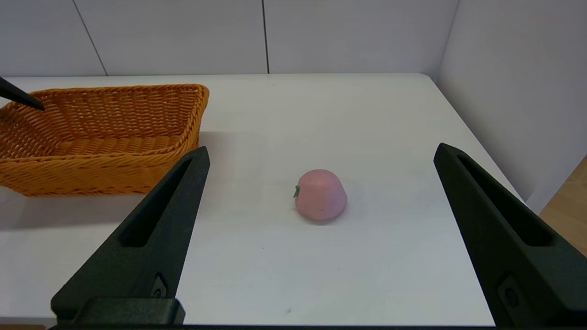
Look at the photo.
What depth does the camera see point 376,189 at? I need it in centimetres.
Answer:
about 37.0 cm
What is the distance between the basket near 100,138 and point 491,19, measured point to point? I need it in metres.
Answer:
about 0.665 m
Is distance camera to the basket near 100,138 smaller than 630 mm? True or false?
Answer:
true
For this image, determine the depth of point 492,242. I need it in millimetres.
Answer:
about 84 mm
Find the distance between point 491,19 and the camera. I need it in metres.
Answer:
about 0.481 m
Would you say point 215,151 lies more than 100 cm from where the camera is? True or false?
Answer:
false
